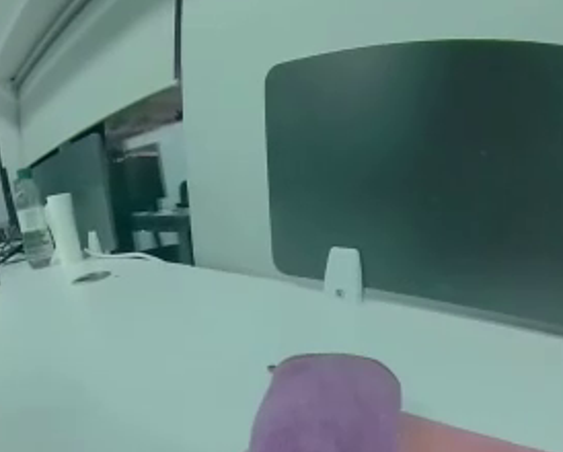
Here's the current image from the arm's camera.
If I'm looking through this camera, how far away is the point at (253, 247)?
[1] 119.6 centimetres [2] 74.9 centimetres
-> [2] 74.9 centimetres
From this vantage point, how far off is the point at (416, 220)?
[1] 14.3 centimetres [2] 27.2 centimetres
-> [2] 27.2 centimetres
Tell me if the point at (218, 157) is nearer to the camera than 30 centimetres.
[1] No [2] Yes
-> [1] No
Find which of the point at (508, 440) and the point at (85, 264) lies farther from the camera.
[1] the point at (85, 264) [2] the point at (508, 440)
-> [1] the point at (85, 264)
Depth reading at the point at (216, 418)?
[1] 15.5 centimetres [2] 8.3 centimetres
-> [1] 15.5 centimetres
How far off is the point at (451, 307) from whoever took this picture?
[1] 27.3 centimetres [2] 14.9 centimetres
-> [1] 27.3 centimetres
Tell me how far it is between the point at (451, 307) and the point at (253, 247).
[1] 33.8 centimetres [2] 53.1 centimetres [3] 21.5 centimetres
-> [2] 53.1 centimetres
